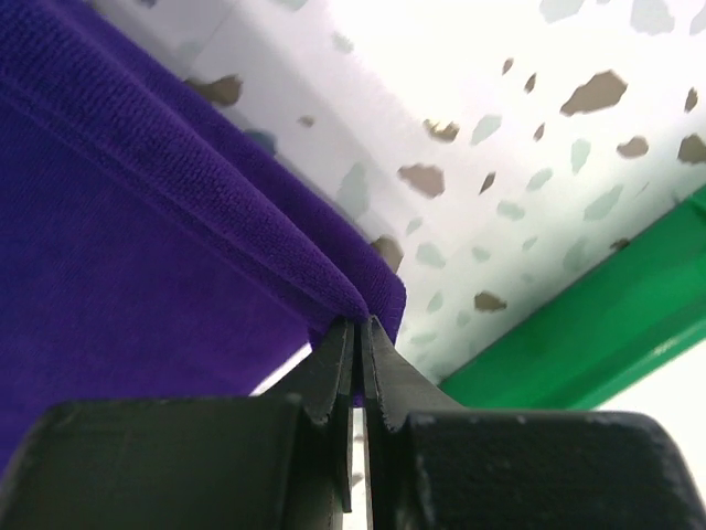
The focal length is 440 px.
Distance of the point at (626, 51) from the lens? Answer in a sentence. The depth is 6.1 in.
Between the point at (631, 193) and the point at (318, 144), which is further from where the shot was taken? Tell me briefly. The point at (631, 193).
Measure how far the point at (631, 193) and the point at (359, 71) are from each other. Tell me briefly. Straight line: 5.2 in.
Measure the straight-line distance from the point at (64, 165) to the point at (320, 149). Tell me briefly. Around 3.3 in.
